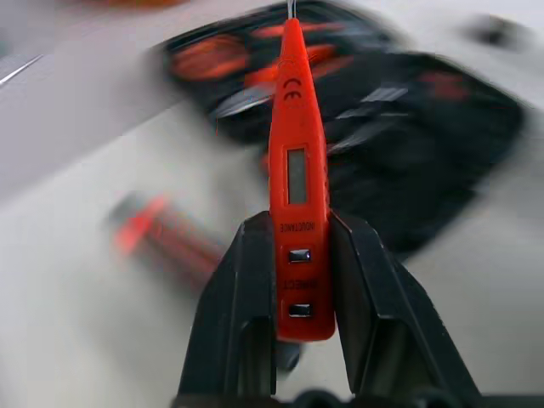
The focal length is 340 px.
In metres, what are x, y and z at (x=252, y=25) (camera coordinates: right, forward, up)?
(-0.018, 0.314, 0.168)

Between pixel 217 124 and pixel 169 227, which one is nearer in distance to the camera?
pixel 169 227

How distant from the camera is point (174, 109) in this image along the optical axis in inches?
10.54

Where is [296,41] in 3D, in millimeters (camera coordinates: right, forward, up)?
(8, 106, 52)

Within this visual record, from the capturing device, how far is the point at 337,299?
80 mm

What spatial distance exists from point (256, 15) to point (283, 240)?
1.007ft

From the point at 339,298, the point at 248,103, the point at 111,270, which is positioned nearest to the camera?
the point at 339,298

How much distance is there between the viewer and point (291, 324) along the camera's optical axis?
8.3 centimetres

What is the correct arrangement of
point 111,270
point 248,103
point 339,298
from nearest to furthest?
point 339,298 → point 111,270 → point 248,103

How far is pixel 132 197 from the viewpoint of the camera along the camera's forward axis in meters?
0.22

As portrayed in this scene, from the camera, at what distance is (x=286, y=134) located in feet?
0.31

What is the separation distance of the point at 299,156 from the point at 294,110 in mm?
15

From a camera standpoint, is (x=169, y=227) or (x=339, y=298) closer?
(x=339, y=298)

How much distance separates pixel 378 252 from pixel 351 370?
0.082ft

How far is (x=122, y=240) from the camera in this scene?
20.0 cm

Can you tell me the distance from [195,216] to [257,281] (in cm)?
15.7

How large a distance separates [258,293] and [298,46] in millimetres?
80

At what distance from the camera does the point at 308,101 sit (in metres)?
0.10

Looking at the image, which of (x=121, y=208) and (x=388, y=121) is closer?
(x=121, y=208)

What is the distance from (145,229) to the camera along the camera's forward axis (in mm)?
205

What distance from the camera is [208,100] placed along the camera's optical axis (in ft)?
0.87

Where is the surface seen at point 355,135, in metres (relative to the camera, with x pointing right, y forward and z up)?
(0.064, 0.258, 0.053)

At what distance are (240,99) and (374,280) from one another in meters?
0.22
